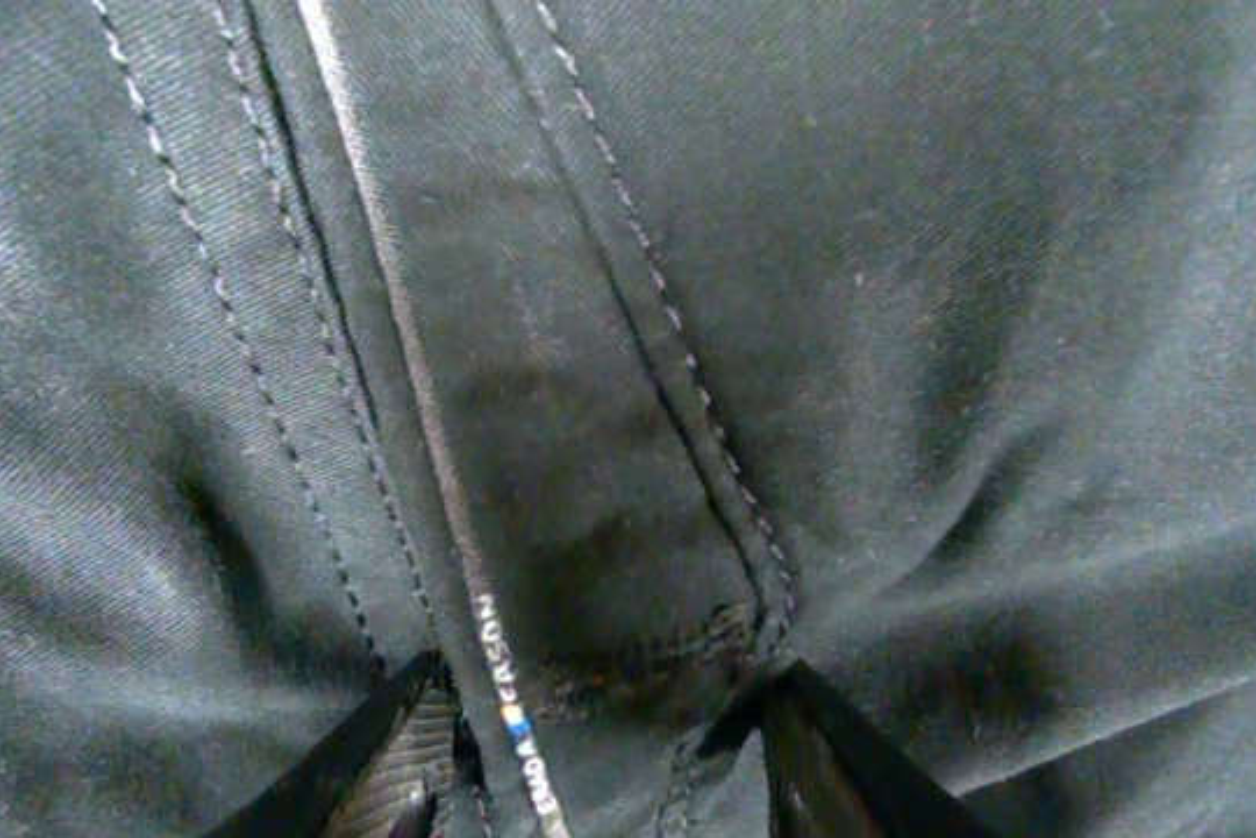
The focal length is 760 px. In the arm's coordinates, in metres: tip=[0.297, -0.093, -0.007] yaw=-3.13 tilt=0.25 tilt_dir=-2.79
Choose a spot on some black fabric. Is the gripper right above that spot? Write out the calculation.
Black fabric: at (801, 303)
Going straight down, the gripper lands at: (591, 646)
Offset right in the image ≈ 0.030 m
Offset up in the image ≈ 0.045 m
Image right, in the arm's axes = (cos(yaw), sin(yaw)) = (cos(-3.13), sin(-3.13)) = (-1.000, -0.012)
Image up, in the arm's axes = (-sin(yaw), cos(yaw)) = (0.012, -1.000)
Move = offset right · image right + offset up · image up = 0.030 · (-1.000, -0.012) + 0.045 · (0.012, -1.000) = (-0.029, -0.045) m
New position = tip + move = (0.297, -0.093) + (-0.029, -0.045) = (0.268, -0.138) m
Distance to move = √((-0.029)² + (-0.045)²) = 0.054 m
Lined up (within 0.02 m)? 0.054 ≥ 0.02, so no
